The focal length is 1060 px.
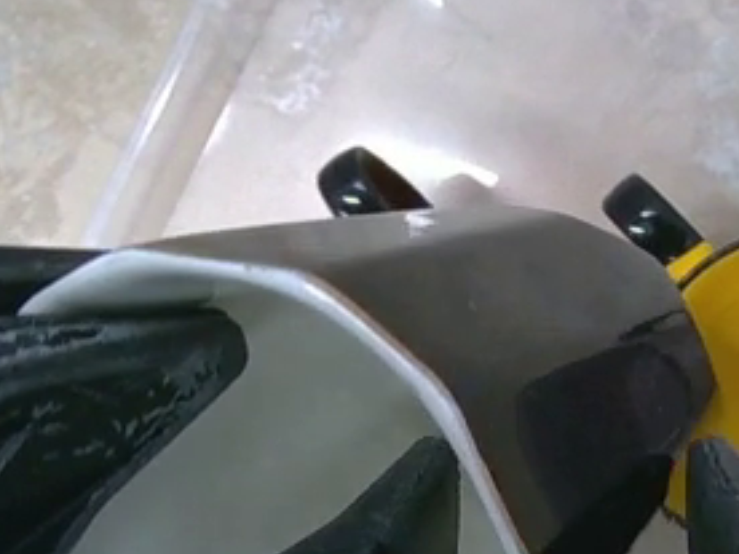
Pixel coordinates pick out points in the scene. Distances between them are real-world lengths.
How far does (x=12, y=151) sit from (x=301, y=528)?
0.32 m

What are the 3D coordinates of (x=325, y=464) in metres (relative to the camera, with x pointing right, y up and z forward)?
(-0.007, -0.030, 0.171)

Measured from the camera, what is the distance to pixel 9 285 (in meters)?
0.13

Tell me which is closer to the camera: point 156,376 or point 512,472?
point 512,472

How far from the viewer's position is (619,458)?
13.1 cm

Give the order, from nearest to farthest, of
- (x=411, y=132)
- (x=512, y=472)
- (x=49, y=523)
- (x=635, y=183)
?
(x=512, y=472), (x=49, y=523), (x=635, y=183), (x=411, y=132)

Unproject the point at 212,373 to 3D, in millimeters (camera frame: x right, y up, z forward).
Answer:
(-21, -13, 149)

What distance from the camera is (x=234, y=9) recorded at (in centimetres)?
41.5

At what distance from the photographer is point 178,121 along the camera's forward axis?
0.42 m

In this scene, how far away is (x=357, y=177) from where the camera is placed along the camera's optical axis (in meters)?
0.32

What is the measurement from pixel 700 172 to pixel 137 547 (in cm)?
25.5

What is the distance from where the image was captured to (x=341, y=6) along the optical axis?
15.76 inches

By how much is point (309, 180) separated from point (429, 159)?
47 millimetres

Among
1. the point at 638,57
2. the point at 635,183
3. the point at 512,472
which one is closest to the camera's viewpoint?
the point at 512,472

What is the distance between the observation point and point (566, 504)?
0.11 meters

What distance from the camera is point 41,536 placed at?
0.14 metres

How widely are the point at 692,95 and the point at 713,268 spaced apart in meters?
0.11

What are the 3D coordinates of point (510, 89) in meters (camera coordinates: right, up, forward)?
(0.050, 0.066, 0.376)

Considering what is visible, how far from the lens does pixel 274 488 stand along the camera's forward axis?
16.6 cm

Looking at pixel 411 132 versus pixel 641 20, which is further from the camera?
pixel 411 132

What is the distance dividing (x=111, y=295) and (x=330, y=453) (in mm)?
53

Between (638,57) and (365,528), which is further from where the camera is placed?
(638,57)

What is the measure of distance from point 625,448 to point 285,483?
0.06 m
